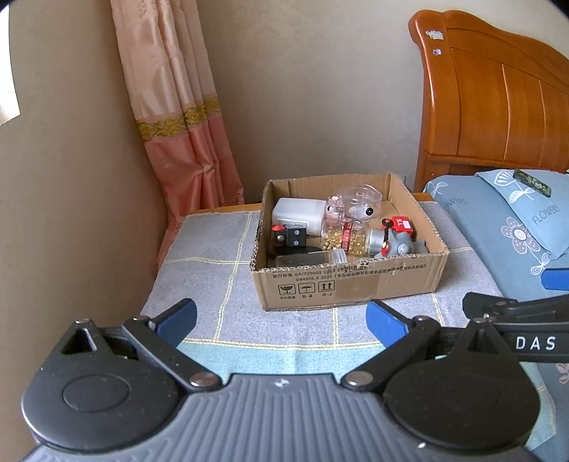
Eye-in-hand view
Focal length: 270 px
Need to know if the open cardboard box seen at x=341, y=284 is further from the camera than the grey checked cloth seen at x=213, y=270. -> no
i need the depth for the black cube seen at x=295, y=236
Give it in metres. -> 0.390 metres
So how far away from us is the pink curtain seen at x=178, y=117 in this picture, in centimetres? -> 58.4 centimetres
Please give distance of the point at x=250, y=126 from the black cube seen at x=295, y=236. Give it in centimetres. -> 70.6 centimetres
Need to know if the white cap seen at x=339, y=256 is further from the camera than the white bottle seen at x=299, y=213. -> no
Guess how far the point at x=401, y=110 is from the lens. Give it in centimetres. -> 85.7 centimetres
